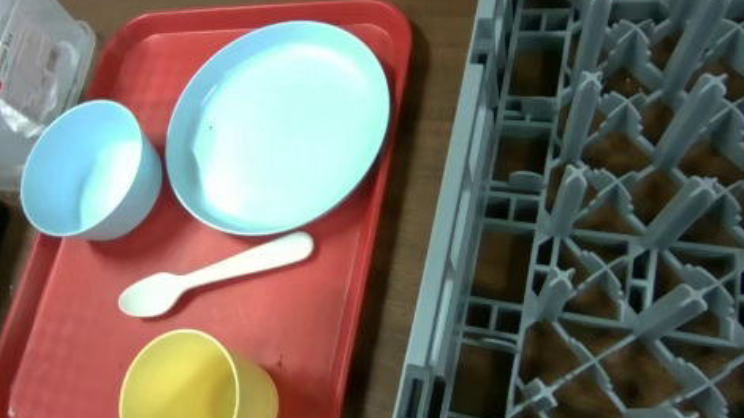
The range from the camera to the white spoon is 39 cm.
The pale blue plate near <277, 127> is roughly 19 cm across.
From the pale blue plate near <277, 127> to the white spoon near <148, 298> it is 17 cm.
